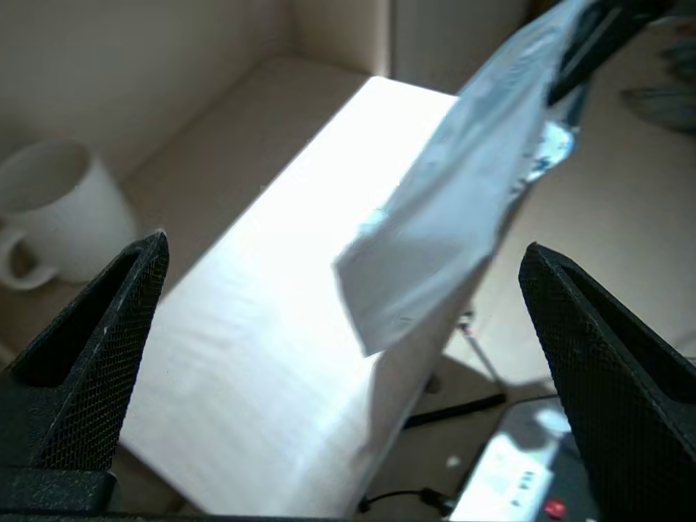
Prompt: Depth-wise, how much farther is the point at (375, 25) than the point at (52, 186)?
Response: 15.3 cm

Prompt: What's the distance from my viewpoint to the point at (460, 416)?
Response: 107.8 cm

Prompt: Tell me the distance from the viewpoint to the point at (286, 394).
Response: 33.3 cm

Prompt: What depth does the camera see the point at (483, 346) at?
Response: 118.2 cm

Prompt: What depth would a depth sensor at the camera report for the point at (314, 383)?
Response: 33.7 cm

Prompt: the depth at the point at (149, 432)?
Response: 32.0 cm

